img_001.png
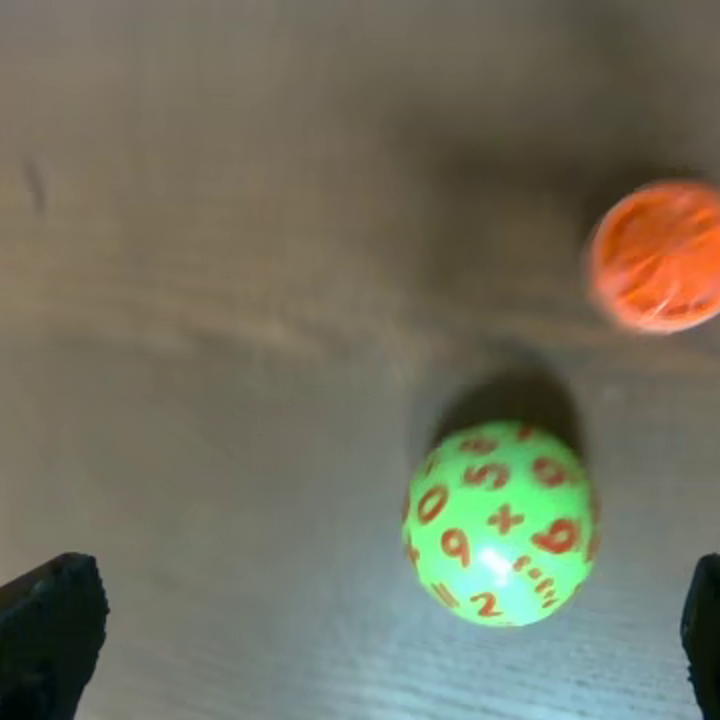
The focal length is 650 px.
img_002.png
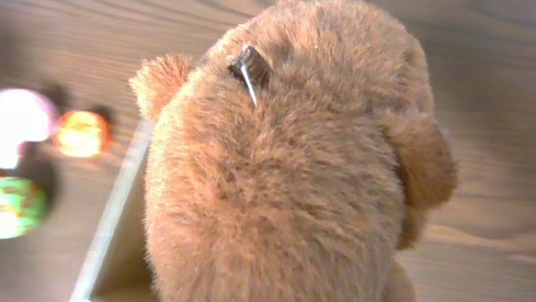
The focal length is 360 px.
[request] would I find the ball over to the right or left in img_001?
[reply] Right
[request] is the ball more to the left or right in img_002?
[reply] Left
